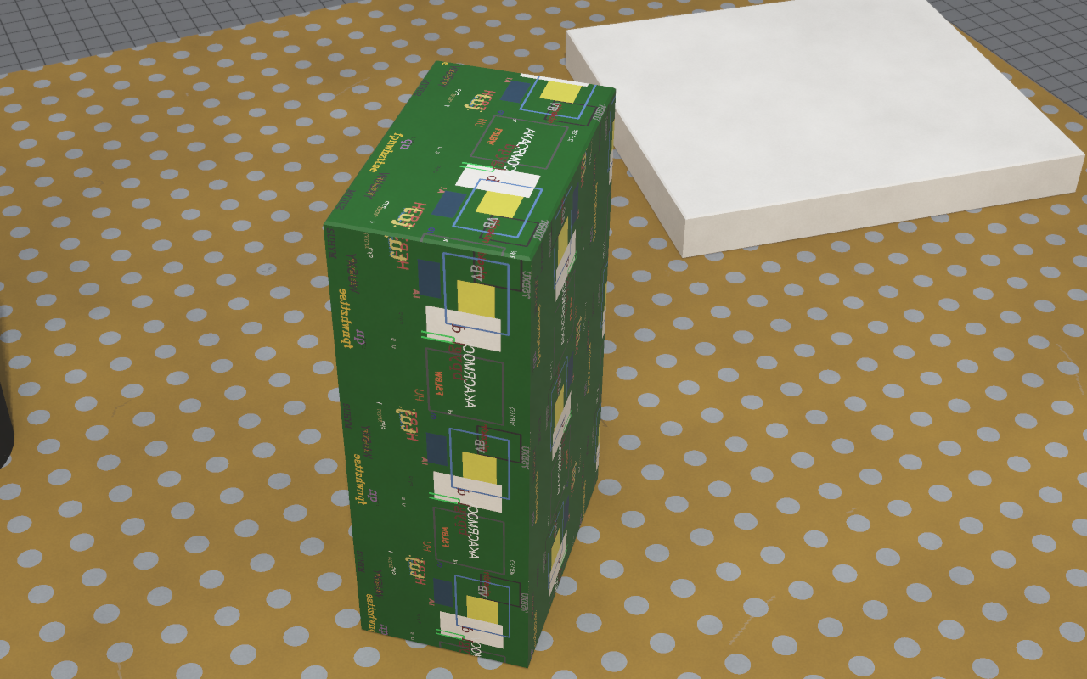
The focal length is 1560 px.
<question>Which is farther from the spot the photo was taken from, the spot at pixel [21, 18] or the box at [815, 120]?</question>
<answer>spot at pixel [21, 18]</answer>
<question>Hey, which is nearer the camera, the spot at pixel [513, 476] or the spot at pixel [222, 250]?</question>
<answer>spot at pixel [513, 476]</answer>
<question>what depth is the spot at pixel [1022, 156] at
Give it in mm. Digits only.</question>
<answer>731</answer>
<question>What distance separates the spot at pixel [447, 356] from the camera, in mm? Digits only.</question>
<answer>445</answer>
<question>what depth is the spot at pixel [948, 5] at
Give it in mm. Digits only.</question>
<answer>2275</answer>
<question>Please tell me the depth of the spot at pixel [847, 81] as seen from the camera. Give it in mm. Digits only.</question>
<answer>784</answer>
